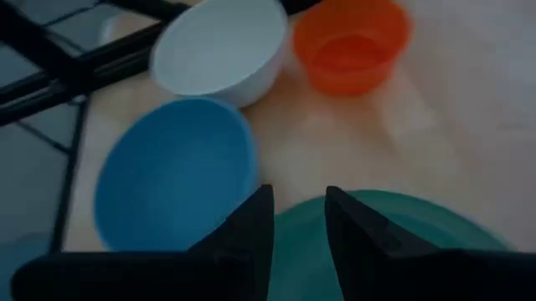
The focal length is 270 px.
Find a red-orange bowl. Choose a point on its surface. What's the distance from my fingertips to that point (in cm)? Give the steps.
Where the fingertips would meet: at (297, 198), depth ≈ 10.9 cm
Red-orange bowl: at (351, 45), depth ≈ 32.5 cm
Ahead = object depth - fingertip depth = 32.5 - 10.9 = 21.6 cm
Right of the fingertips ≈ 8.6 cm
Down from the fingertips ≈ -14.6 cm
Distance = √(ahead² + right² + down²) = √(21.6² + 8.6² + (-14.6)²) = 27.5 cm
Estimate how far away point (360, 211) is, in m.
0.080
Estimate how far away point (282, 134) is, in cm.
29.6
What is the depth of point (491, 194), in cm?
21.8
